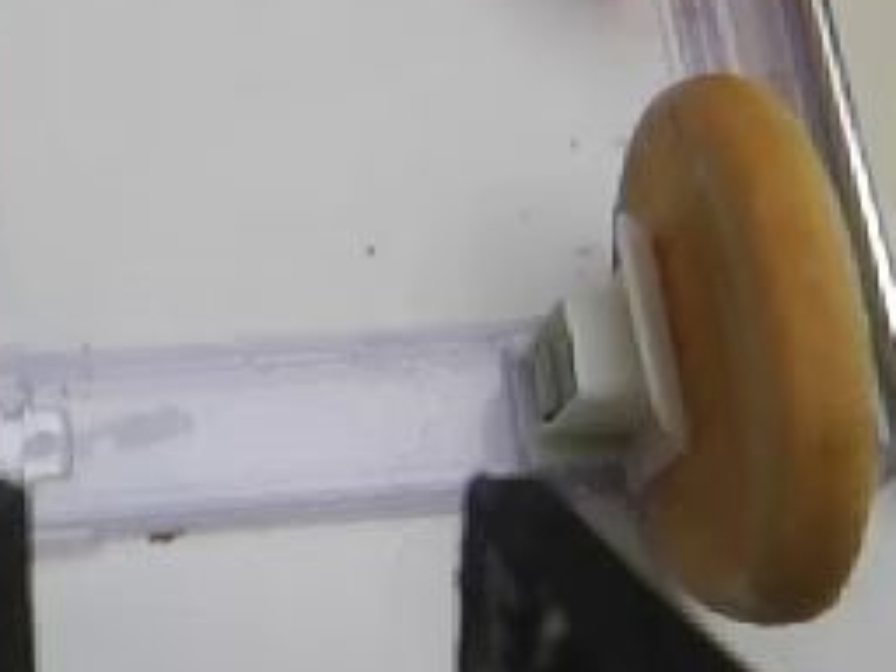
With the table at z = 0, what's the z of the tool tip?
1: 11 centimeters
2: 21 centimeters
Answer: 2
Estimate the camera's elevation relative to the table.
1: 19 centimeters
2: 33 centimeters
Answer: 2
